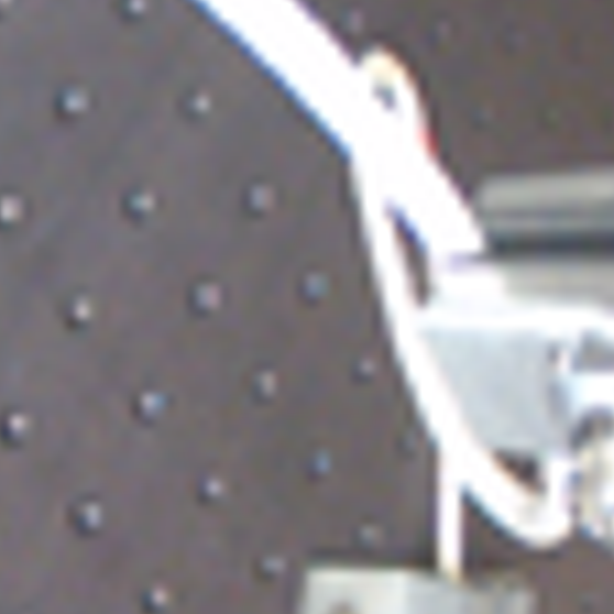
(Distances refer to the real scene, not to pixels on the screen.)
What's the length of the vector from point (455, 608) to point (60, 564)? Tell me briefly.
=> Just about 10.9 cm.
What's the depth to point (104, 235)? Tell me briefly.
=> About 26.2 cm from the camera.
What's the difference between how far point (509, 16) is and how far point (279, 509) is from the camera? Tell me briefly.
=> Around 5.8 cm, I think.
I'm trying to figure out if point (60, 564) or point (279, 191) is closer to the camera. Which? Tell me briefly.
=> Looks like point (60, 564).
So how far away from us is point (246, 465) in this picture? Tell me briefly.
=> I'd say 28.9 cm.
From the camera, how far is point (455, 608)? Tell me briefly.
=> Depth: 30.6 cm.
